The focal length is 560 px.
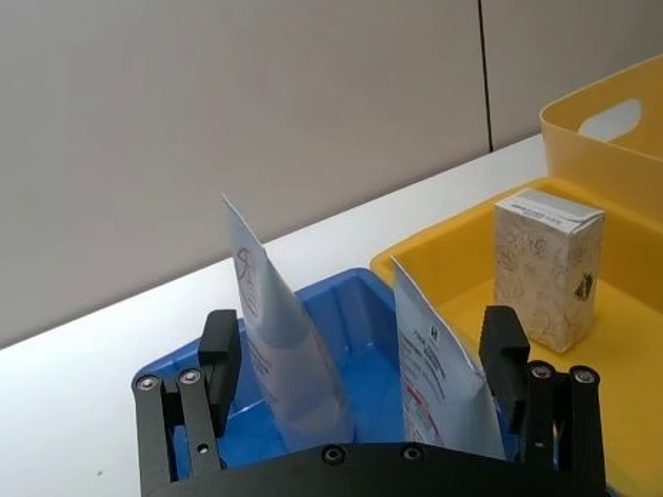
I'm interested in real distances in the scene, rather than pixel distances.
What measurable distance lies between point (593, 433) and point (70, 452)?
381mm

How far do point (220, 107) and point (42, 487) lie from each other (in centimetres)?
34.4

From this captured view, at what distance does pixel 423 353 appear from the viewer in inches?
7.83

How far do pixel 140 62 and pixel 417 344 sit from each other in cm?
38.8

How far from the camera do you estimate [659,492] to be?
0.22 metres

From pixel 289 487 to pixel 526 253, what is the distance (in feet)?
0.92

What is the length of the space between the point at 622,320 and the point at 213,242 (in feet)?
1.27

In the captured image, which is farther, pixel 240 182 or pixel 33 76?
pixel 240 182

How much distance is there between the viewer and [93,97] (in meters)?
0.47

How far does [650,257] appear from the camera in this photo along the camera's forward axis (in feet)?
1.25

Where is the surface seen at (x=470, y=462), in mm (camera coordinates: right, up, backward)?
(29, -45, -117)

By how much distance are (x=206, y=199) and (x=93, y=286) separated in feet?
0.45

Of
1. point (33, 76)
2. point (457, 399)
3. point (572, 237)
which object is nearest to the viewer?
point (457, 399)

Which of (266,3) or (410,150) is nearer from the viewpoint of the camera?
(266,3)

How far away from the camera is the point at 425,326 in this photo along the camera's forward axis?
0.19m

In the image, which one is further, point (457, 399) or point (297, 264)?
point (297, 264)

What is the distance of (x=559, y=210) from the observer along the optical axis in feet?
1.10

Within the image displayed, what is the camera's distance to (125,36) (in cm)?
46.4

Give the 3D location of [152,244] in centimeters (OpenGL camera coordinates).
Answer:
(-17.8, 0.3, -56.0)

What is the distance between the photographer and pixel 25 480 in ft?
1.27

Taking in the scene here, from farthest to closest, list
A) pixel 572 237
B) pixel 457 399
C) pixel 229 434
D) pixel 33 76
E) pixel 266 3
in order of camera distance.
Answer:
pixel 266 3 → pixel 33 76 → pixel 229 434 → pixel 572 237 → pixel 457 399

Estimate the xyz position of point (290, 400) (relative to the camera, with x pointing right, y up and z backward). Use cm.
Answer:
(-2.0, -7.4, -27.1)

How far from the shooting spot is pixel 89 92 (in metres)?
0.47
